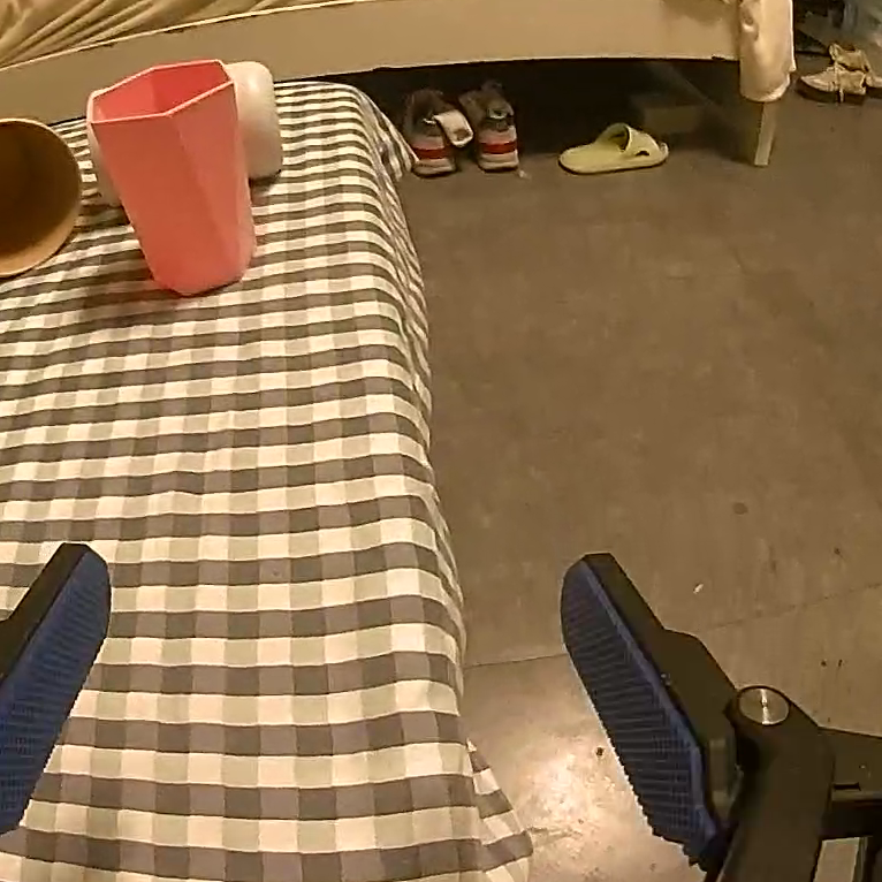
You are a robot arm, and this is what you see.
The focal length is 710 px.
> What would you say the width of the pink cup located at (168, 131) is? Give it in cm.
Approx. 5.8 cm
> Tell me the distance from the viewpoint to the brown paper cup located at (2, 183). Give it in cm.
Approx. 40.0 cm
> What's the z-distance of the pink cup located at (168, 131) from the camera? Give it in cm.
Approx. 26.7 cm
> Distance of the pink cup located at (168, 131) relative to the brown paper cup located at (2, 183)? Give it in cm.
Approx. 19.6 cm
